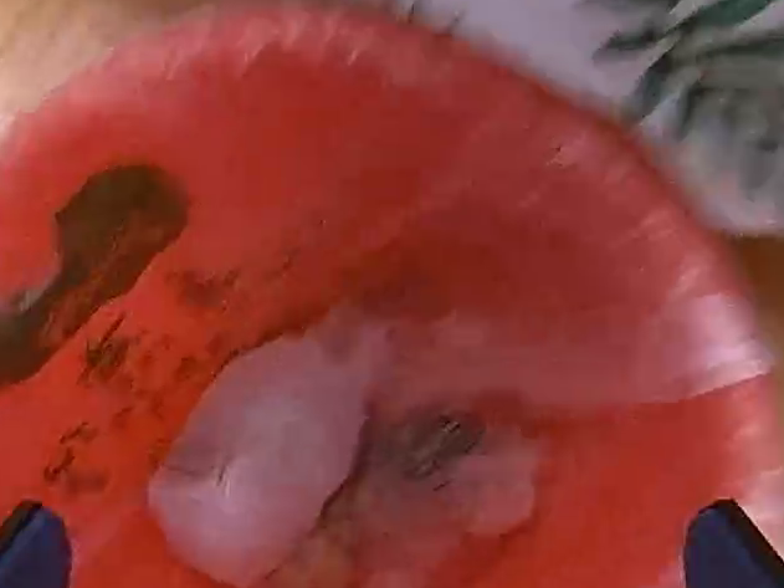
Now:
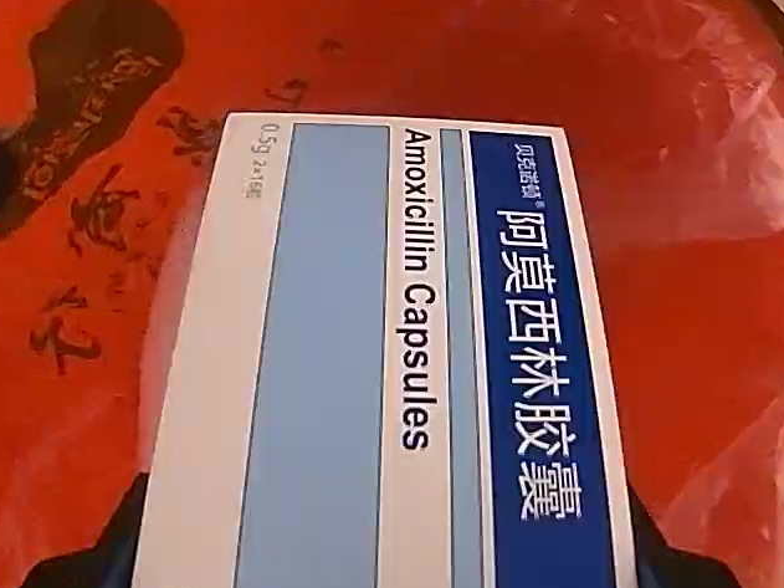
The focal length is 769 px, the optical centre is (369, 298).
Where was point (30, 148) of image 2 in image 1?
[51, 302]
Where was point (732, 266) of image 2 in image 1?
[667, 422]
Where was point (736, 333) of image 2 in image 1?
[671, 479]
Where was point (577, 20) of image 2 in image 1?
[535, 210]
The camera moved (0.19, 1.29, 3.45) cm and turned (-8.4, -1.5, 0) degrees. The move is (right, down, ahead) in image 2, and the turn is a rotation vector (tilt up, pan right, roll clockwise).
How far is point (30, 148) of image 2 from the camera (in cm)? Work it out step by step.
Same point in image 1: (51, 302)
Lens distortion: too large to triangulate
Depth by eye ≈ 24.1 cm
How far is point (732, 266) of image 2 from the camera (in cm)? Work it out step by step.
Same point in image 1: (667, 422)
Lens distortion: too large to triangulate
Depth by eye ≈ 17.4 cm
